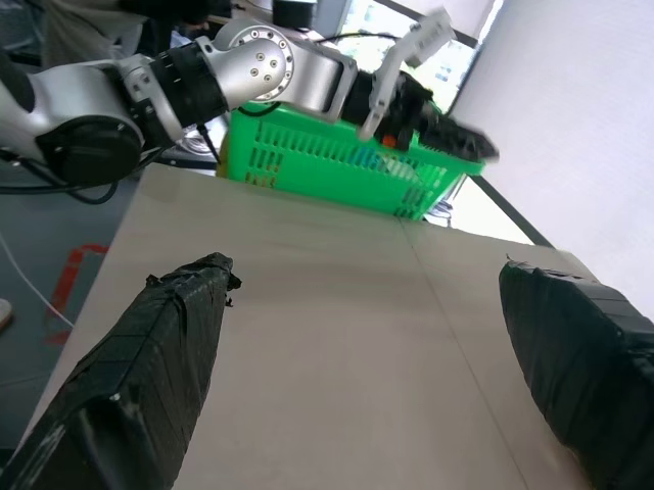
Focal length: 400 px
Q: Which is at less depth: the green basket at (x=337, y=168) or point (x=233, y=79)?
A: That's point (x=233, y=79).
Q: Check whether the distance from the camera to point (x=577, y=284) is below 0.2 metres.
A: Yes
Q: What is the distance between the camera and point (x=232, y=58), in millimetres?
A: Its depth is about 302 millimetres.
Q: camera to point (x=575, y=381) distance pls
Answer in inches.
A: Maybe 2.8 inches.
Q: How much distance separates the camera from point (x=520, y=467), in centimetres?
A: The depth is 34.4 centimetres.
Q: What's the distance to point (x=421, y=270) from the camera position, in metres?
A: About 0.546 metres.
